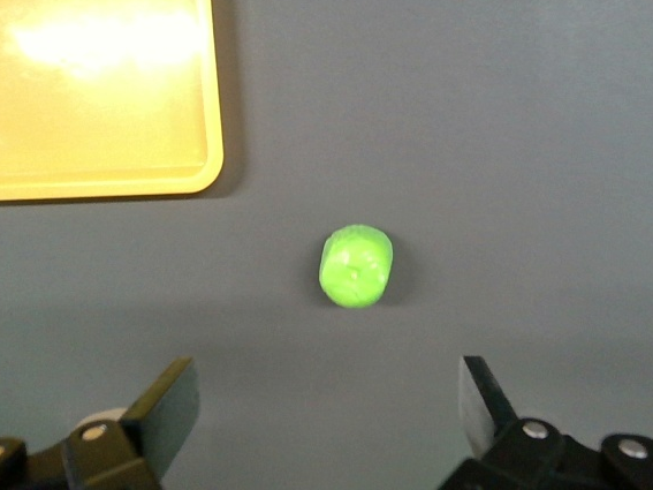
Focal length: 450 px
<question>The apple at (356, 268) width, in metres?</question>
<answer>0.063 metres</answer>
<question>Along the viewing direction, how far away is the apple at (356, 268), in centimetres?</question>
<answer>38.3 centimetres</answer>
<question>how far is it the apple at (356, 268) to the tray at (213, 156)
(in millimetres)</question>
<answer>171 millimetres</answer>
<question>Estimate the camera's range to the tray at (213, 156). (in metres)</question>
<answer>0.418 metres</answer>
